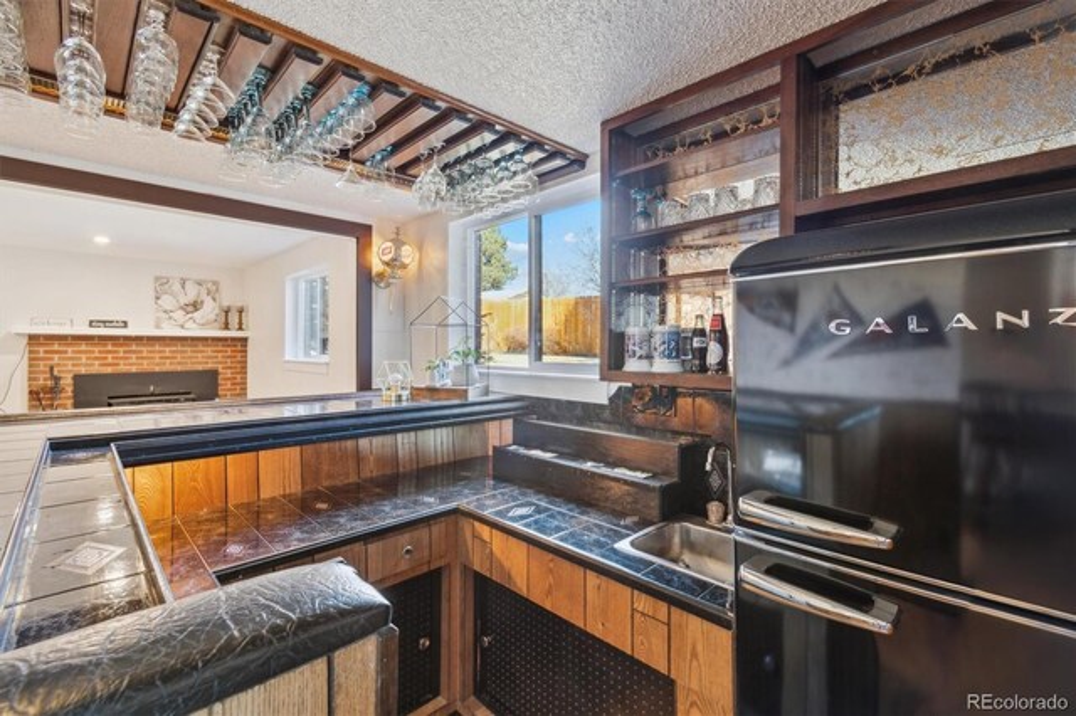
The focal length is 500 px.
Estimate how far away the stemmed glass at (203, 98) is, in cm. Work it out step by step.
Edge pixels: (220, 47), (183, 138)
True size: about 29.1 cm
Size in the image = sqrt((220 - 183)^2 + (138 - 47)^2) = 98 px
Depth = focal length * true size / size in the image = 500 * 29.1 / 98 = 148.5 cm
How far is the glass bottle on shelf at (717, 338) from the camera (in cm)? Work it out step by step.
Edge pixels: (720, 295), (716, 374)
True size: about 27.1 cm
Size in the image = sqrt((720 - 716)^2 + (374 - 295)^2) = 79 px
Depth = focal length * true size / size in the image = 500 * 27.1 / 79 = 171.5 cm
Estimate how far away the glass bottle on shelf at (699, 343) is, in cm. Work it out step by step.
Edge pixels: (699, 313), (697, 373)
True size: about 21.3 cm
Size in the image = sqrt((699 - 697)^2 + (373 - 313)^2) = 60 px
Depth = focal length * true size / size in the image = 500 * 21.3 / 60 = 177.5 cm
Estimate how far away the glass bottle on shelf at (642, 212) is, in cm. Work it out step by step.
Edge pixels: (642, 188), (643, 231)
True size: about 17.0 cm
Size in the image = sqrt((643 - 642)^2 + (231 - 188)^2) = 43 px
Depth = focal length * true size / size in the image = 500 * 17.0 / 43 = 197.7 cm
